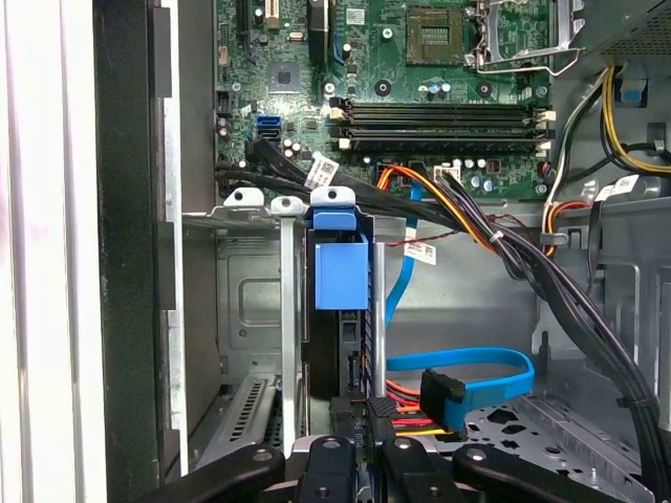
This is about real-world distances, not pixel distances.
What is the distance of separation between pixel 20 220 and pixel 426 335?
32.5 centimetres

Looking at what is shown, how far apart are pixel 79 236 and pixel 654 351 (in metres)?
0.379

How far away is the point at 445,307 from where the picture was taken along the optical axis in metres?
0.330

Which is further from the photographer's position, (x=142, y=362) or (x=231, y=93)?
(x=231, y=93)

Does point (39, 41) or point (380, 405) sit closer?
point (380, 405)

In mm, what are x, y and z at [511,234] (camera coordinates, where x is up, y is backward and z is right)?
(15, -258, 110)

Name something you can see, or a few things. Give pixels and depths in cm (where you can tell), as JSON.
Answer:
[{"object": "bare-metal drive cage", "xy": [253, 305], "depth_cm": 31.6}, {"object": "flat blue data cable", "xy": [473, 359]}, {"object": "disk", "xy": [338, 284], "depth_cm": 16.4}]

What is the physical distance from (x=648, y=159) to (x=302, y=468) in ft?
1.177

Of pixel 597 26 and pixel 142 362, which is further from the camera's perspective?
pixel 597 26

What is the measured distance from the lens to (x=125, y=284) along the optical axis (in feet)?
0.473

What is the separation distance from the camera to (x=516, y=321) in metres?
0.331

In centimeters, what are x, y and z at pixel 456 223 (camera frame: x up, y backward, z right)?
(2.1, -25.9, 7.6)

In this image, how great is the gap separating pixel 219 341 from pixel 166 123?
7.89 inches

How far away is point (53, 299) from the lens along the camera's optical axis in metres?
0.315

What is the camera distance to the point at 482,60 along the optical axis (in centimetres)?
30.2

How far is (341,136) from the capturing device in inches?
11.45

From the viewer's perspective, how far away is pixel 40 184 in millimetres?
312

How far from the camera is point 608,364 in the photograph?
0.202m
